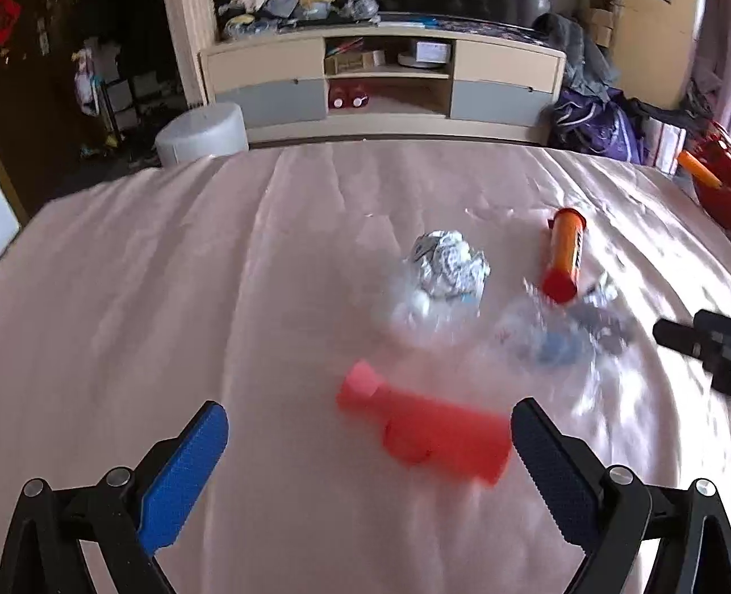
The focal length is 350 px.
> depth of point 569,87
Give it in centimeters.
114.7 cm
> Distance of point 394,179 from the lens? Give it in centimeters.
34.1 cm
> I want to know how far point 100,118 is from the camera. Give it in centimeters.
136.6 cm
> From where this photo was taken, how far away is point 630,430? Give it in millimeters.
160 mm
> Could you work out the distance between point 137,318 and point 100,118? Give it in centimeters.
204.2 cm
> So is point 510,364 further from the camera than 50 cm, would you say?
no
